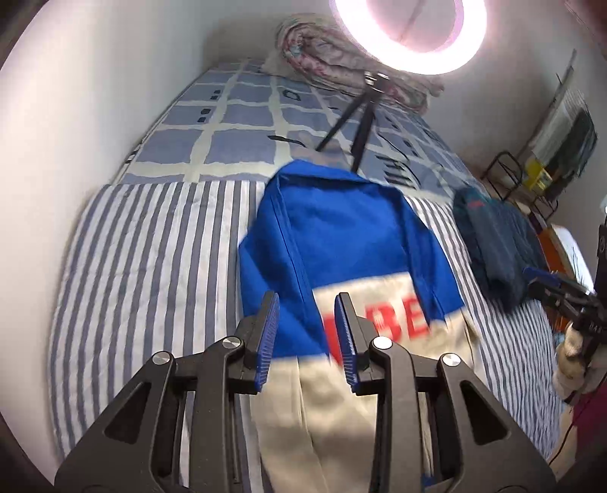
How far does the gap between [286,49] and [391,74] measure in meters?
0.44

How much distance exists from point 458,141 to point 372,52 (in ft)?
5.42

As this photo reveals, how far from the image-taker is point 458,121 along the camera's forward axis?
4.124 feet

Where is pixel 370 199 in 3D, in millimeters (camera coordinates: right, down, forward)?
(101, -65, 344)

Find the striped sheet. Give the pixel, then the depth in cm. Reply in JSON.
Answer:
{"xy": [152, 266], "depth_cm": 23.2}

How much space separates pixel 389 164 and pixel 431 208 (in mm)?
162

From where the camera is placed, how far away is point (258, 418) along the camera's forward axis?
16.1 cm

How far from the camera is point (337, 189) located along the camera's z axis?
333mm

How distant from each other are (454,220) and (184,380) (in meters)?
0.52

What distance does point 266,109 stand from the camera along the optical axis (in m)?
0.55

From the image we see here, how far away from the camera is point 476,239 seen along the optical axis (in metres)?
0.35

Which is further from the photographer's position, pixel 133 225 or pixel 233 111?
pixel 233 111

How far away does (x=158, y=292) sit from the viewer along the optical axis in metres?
0.22

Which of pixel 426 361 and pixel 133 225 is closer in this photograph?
pixel 426 361

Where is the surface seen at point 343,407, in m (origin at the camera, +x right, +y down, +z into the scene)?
(0.035, 0.145, 0.167)

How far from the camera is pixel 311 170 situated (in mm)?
322

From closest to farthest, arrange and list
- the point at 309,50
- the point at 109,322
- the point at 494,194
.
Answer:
the point at 109,322 < the point at 309,50 < the point at 494,194

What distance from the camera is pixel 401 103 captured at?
0.87 m
